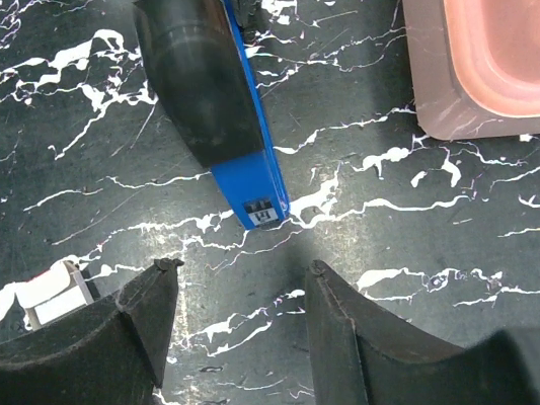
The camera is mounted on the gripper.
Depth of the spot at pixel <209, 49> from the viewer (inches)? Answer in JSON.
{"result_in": 5.2}

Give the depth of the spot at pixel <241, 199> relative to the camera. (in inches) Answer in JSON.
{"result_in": 8.2}

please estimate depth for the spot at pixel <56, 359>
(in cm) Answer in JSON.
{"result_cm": 6.5}

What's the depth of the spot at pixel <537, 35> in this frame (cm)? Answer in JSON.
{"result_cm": 13.2}

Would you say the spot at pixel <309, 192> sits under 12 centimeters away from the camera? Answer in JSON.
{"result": false}

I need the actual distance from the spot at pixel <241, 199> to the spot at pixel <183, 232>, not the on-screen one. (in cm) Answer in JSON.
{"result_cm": 7.7}

